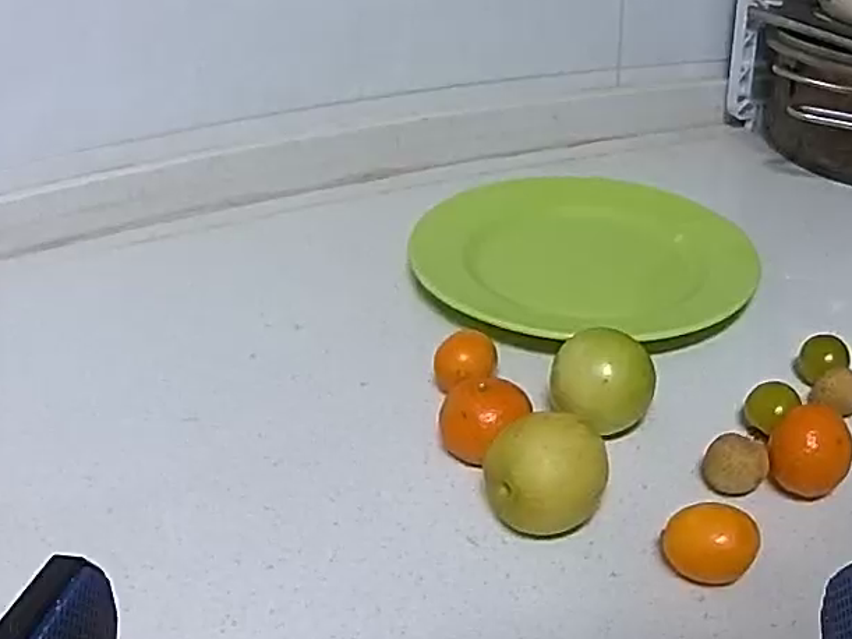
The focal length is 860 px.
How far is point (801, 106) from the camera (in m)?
0.644
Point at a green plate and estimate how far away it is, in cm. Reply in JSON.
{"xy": [536, 257], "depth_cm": 55.6}
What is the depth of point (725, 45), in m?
0.800
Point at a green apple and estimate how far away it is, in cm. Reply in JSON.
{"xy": [544, 465], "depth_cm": 33.1}
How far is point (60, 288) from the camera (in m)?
0.535
